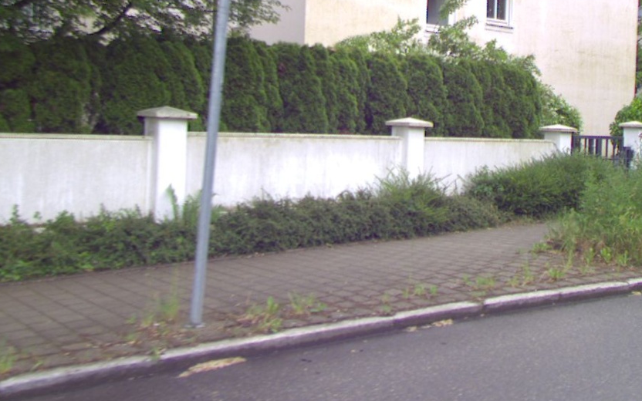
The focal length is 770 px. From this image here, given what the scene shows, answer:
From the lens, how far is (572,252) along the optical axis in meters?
8.18

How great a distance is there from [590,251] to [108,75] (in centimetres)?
563

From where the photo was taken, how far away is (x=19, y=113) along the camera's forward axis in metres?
8.07

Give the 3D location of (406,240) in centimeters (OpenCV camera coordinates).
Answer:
(105, 47, 938)

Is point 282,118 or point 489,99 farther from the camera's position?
point 489,99

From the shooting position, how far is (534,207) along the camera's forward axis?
1158 centimetres

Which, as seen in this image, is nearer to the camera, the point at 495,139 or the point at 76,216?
the point at 76,216

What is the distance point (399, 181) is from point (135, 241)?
418 cm

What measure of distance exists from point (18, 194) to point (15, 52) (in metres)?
1.43

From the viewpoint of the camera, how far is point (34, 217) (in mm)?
7868

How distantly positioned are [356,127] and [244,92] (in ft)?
6.55

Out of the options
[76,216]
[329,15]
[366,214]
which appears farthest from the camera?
[329,15]

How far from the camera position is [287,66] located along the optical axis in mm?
10335

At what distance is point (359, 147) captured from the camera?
10505 mm

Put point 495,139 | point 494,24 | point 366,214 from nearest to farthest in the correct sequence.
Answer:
point 366,214
point 495,139
point 494,24

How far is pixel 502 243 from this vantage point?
8.97 metres

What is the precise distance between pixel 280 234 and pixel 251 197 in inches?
37.2

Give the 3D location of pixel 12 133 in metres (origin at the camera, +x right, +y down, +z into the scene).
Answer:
(-2.99, -0.64, 7.65)

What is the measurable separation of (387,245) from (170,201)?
249 centimetres

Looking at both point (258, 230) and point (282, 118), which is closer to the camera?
point (258, 230)

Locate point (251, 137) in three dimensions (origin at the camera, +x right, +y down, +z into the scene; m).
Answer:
(-0.83, -0.74, 9.36)

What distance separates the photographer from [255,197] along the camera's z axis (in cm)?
943

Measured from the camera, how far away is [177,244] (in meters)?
8.01
